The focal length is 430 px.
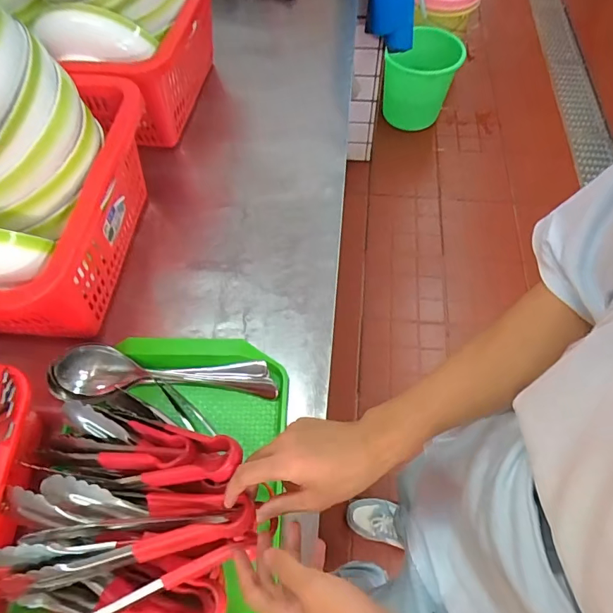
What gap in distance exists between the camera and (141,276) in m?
0.69

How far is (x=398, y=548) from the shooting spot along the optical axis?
3.727ft

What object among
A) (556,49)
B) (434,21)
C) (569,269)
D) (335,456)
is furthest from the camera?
(556,49)

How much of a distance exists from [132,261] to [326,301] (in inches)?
12.86

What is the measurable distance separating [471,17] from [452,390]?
211.0 centimetres

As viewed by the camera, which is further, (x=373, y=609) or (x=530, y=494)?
(x=530, y=494)

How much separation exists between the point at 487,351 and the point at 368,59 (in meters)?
1.42

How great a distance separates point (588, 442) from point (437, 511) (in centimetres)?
25.1

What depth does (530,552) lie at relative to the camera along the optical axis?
33.0 cm

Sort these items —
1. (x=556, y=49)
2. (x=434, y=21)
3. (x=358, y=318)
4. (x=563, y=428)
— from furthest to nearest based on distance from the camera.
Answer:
(x=556, y=49)
(x=434, y=21)
(x=358, y=318)
(x=563, y=428)

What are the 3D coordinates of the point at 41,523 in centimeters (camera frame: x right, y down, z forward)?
(-27.4, 22.4, 44.1)

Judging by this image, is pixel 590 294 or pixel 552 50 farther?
pixel 552 50

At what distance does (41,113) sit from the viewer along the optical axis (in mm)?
512

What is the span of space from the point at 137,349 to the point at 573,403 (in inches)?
20.49

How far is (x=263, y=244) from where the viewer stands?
739 mm

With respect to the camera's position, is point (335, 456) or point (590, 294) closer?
point (590, 294)

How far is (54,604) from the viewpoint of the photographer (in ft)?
1.37

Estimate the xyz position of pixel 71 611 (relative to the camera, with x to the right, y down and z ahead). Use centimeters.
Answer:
(-22.9, 29.8, 41.6)

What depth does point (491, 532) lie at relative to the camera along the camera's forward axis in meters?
0.36

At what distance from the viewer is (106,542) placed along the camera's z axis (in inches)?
16.08

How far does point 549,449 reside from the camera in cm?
30.1

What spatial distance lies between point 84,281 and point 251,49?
2.241 ft

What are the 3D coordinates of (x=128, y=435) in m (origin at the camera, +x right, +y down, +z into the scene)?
(-0.205, 0.149, 0.491)
